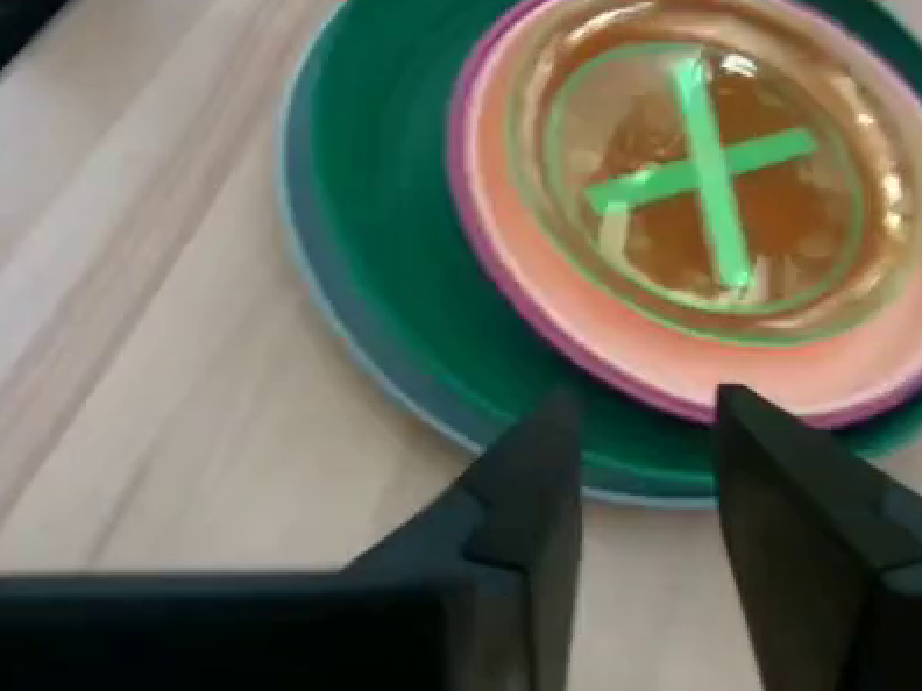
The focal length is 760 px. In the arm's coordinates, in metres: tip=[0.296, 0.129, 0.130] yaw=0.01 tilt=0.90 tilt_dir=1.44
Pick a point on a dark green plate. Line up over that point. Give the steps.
Dark green plate: at (373, 112)
Going straight down, the gripper lands at: (533, 595)
Error right in the picture ≈ -0.062 m
Error up in the picture ≈ 0.148 m
Picture right, in the arm's axes = (cos(yaw), sin(yaw)) = (cos(0.01), sin(0.01)) = (1.000, 0.010)
Picture up, in the arm's axes = (-sin(yaw), cos(yaw)) = (-0.010, 1.000)
Move = error right × picture right + error up × picture up = -0.062 × (1.000, 0.010) + 0.148 × (-0.010, 1.000) = (-0.063, 0.147) m
New position = tip + move = (0.296, 0.129) + (-0.063, 0.147) = (0.233, 0.276) m
Distance to move = √((-0.063)² + 0.147²) = 0.160 m
Lined up to begin with (within 0.02 m)? 0.160 ≥ 0.02, so no
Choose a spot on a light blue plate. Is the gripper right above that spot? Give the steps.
Light blue plate: at (320, 275)
Going straight down, the gripper lands at: (533, 595)
Error right in the picture ≈ -0.070 m
Error up in the picture ≈ 0.085 m
Picture right, in the arm's axes = (cos(yaw), sin(yaw)) = (cos(0.01), sin(0.01)) = (1.000, 0.010)
Picture up, in the arm's axes = (-sin(yaw), cos(yaw)) = (-0.010, 1.000)
Move = error right × picture right + error up × picture up = -0.070 × (1.000, 0.010) + 0.085 × (-0.010, 1.000) = (-0.071, 0.084) m
New position = tip + move = (0.296, 0.129) + (-0.071, 0.084) = (0.225, 0.213) m
Distance to move = √((-0.071)² + 0.084²) = 0.110 m
Lined up (within 0.02 m)? 0.110 ≥ 0.02, so no
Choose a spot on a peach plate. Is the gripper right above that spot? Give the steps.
Peach plate: at (525, 275)
Going straight down, the gripper lands at: (533, 595)
Error right in the picture ≈ -0.009 m
Error up in the picture ≈ 0.081 m
Picture right, in the arm's axes = (cos(yaw), sin(yaw)) = (cos(0.01), sin(0.01)) = (1.000, 0.010)
Picture up, in the arm's axes = (-sin(yaw), cos(yaw)) = (-0.010, 1.000)
Move = error right × picture right + error up × picture up = -0.009 × (1.000, 0.010) + 0.081 × (-0.010, 1.000) = (-0.010, 0.081) m
New position = tip + move = (0.296, 0.129) + (-0.010, 0.081) = (0.286, 0.210) m
Distance to move = √((-0.010)² + 0.081²) = 0.082 m
Lined up (within 0.02 m)? 0.082 ≥ 0.02, so no
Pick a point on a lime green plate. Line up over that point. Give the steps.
Lime green plate: at (711, 182)
Going straight down, the gripper lands at: (533, 595)
Error right in the picture ≈ 0.056 m
Error up in the picture ≈ 0.134 m
Picture right, in the arm's axes = (cos(yaw), sin(yaw)) = (cos(0.01), sin(0.01)) = (1.000, 0.010)
Picture up, in the arm's axes = (-sin(yaw), cos(yaw)) = (-0.010, 1.000)
Move = error right × picture right + error up × picture up = 0.056 × (1.000, 0.010) + 0.134 × (-0.010, 1.000) = (0.055, 0.135) m
New position = tip + move = (0.296, 0.129) + (0.055, 0.135) = (0.351, 0.264) m
Distance to move = √(0.055² + 0.135²) = 0.146 m
Lined up to begin with (within 0.02 m)? 0.146 ≥ 0.02, so no
